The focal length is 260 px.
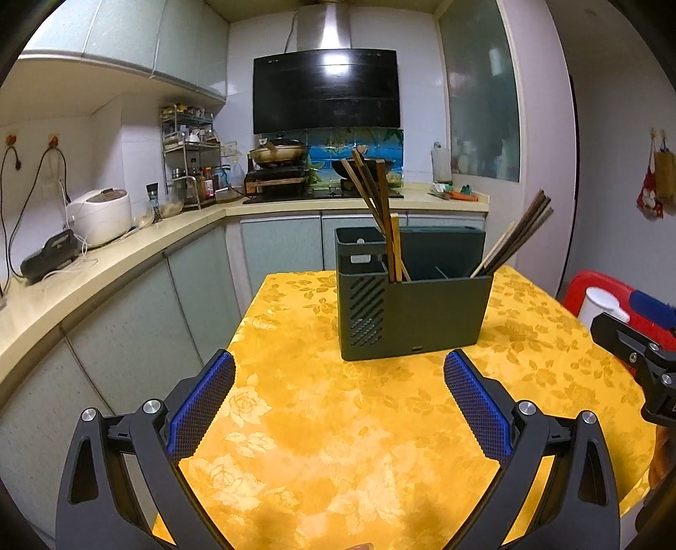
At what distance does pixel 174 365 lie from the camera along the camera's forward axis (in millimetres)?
683

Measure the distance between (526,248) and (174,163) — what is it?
5.568ft

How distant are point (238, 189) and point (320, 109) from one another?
654 millimetres

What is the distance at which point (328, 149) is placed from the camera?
143.7 centimetres

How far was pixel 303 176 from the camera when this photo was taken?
3.866 ft

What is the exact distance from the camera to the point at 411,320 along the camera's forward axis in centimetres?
32.0

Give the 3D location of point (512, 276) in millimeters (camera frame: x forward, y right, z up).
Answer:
(559, 448, 11)

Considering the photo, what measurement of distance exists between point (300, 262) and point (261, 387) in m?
0.886

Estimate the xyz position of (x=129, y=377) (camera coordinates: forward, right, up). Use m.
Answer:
(0.471, -0.526, -0.243)

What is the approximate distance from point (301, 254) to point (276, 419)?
3.042 feet

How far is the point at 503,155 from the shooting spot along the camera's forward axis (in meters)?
0.823

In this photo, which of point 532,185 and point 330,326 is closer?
point 330,326

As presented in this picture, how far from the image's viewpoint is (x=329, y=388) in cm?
29.8

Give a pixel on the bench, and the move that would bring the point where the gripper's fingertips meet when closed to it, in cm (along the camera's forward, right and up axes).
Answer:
[321, 444], offset (9.5, -1.6, -12.9)

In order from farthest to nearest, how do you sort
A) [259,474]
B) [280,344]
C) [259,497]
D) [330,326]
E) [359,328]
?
[330,326] > [280,344] > [359,328] > [259,474] > [259,497]

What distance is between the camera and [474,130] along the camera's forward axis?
1029 millimetres

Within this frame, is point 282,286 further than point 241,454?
Yes

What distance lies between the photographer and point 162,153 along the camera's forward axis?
1.008 meters
